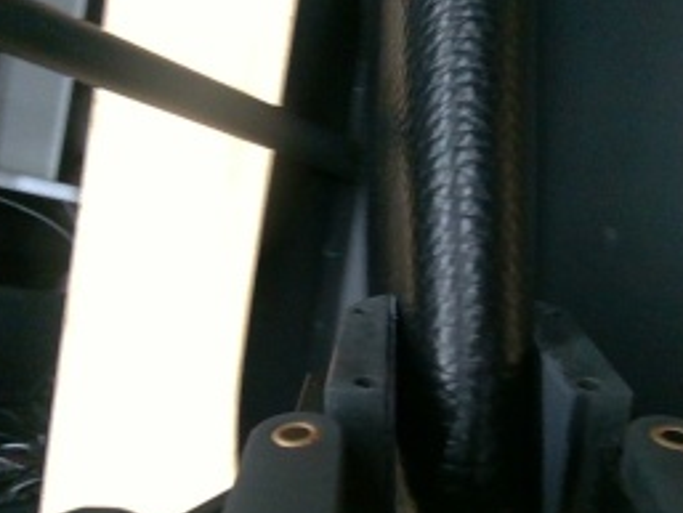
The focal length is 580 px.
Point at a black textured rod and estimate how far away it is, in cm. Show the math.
Position in the image: (453, 158)
Edges: (402, 314), (526, 312)
Size in pixels = sqrt((526 - 402)**2 + (314 - 312)**2) = 124 px
Actual size ~ 2.0 cm
Depth = focal length * actual size / size in pixels = 580 * 2.0 / 124 = 9.4 cm
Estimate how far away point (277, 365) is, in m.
0.185
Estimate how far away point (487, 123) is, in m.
0.095
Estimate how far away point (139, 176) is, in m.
0.291
